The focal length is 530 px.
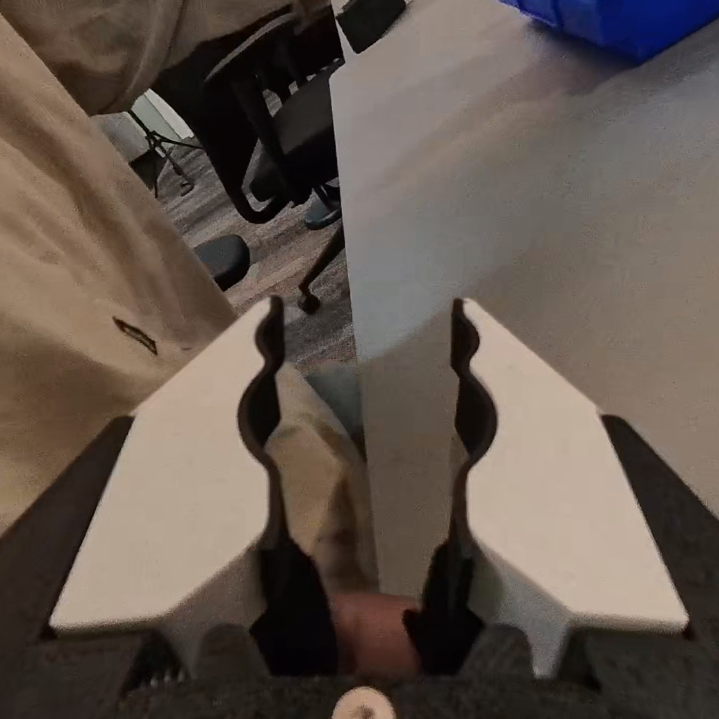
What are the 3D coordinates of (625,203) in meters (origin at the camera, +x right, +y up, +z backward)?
(0.128, 0.075, -0.251)

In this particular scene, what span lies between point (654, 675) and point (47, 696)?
0.064 metres

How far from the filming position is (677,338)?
0.191 m

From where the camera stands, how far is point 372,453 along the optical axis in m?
0.235

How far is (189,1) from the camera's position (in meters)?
0.260

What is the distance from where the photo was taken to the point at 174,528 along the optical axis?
7.4cm

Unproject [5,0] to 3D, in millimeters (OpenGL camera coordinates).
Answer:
(-158, 161, -240)

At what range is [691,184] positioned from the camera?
9.23 inches

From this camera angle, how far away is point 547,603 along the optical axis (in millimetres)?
63

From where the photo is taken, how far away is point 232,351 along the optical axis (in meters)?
0.110

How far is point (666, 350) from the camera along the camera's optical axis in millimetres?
190

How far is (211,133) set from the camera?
1204mm

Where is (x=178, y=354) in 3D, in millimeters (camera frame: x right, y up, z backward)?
(-92, 3, -272)
